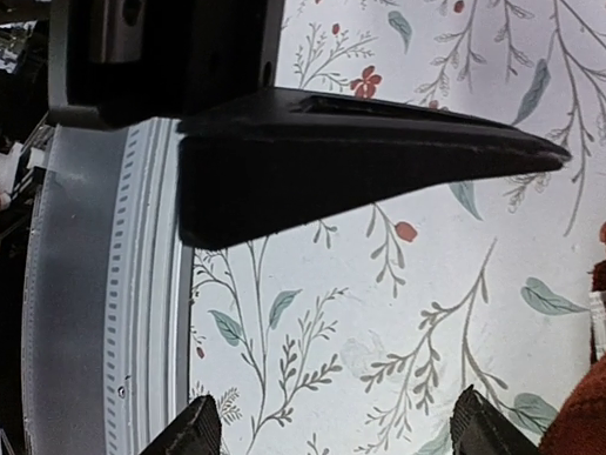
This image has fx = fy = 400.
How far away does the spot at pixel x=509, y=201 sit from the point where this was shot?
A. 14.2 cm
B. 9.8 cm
A
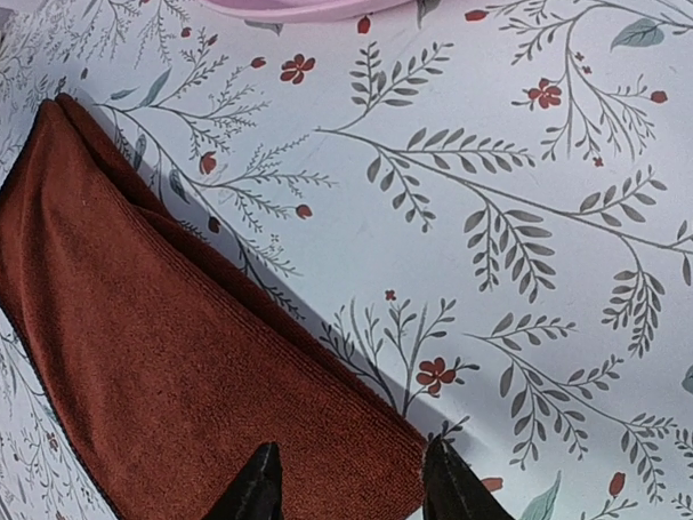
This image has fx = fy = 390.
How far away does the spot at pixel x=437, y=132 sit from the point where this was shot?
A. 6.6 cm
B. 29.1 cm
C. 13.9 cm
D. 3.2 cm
C
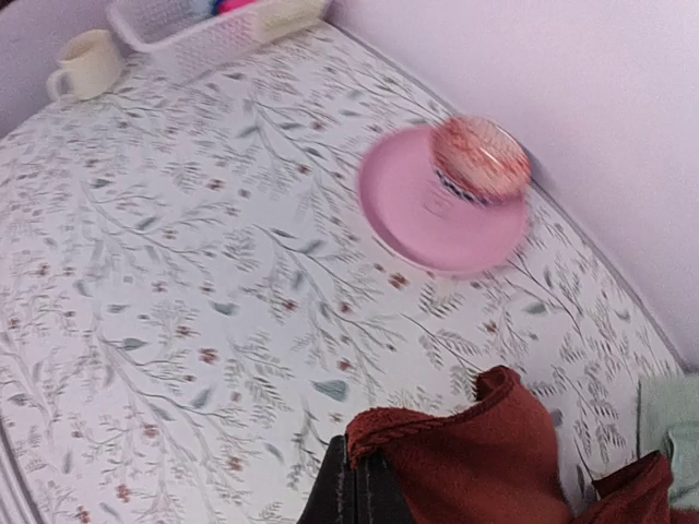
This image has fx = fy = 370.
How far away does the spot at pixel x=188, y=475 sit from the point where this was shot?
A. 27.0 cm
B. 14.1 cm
A
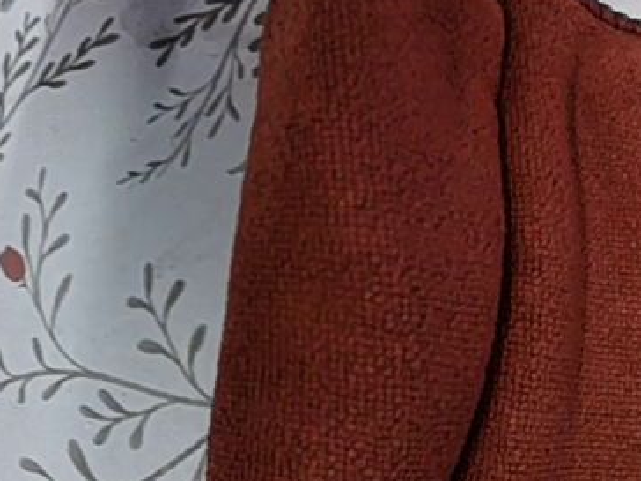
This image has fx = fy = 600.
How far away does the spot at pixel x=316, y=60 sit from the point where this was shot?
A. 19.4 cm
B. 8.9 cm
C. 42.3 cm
B
